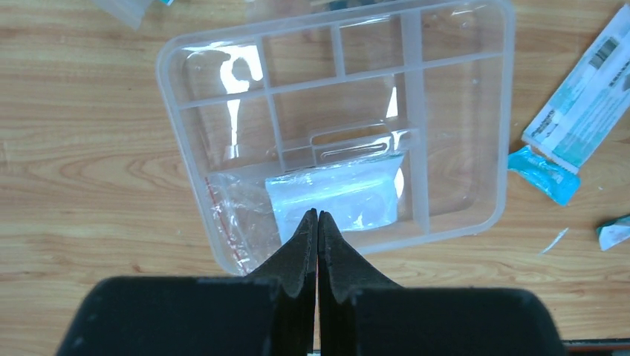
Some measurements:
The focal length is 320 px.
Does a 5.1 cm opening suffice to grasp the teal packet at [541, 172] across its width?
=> Yep.
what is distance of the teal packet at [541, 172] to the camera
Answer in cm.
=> 23.8
